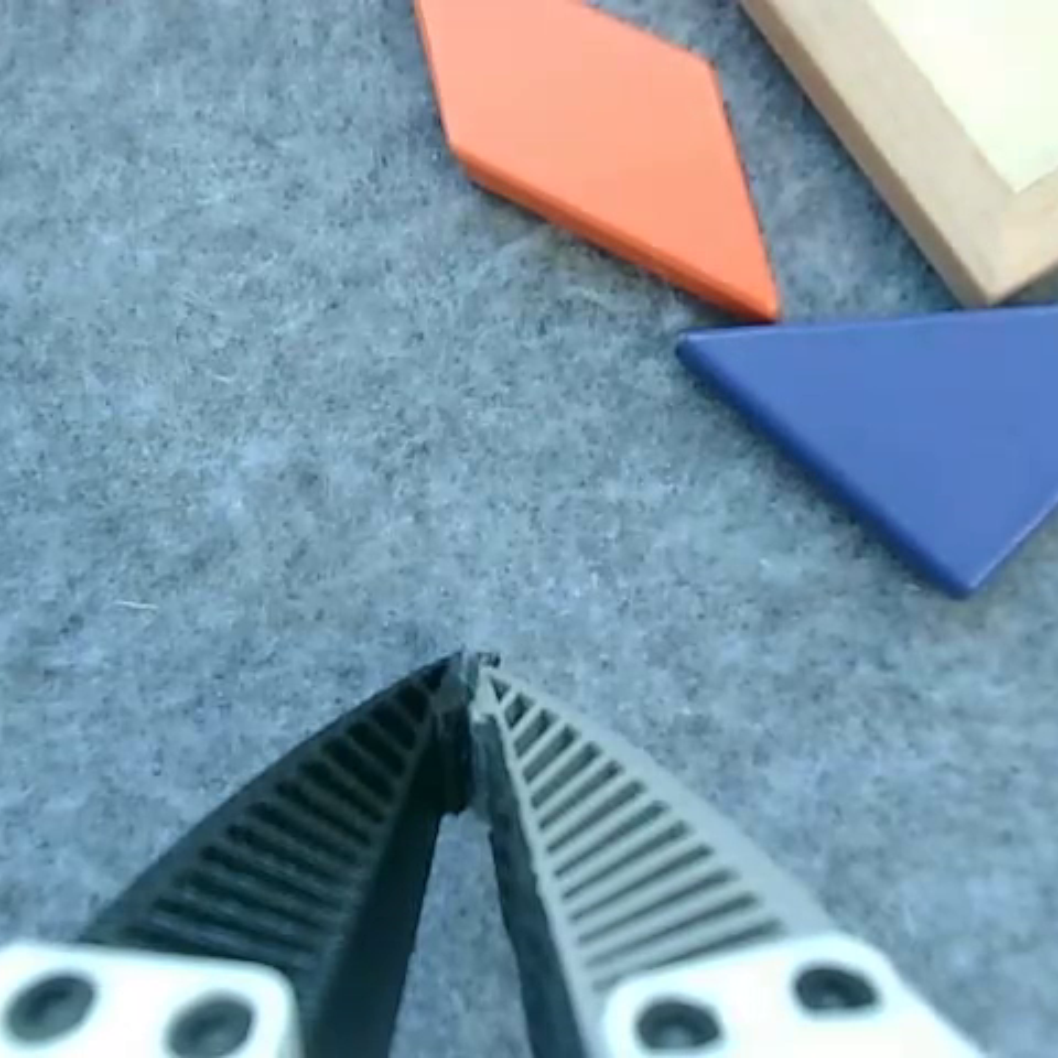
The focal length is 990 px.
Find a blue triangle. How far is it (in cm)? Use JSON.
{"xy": [955, 424], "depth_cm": 12.0}
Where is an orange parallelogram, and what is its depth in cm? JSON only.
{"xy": [578, 115], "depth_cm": 13.1}
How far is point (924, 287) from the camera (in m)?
0.13
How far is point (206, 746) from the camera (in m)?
0.14
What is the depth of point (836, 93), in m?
0.13
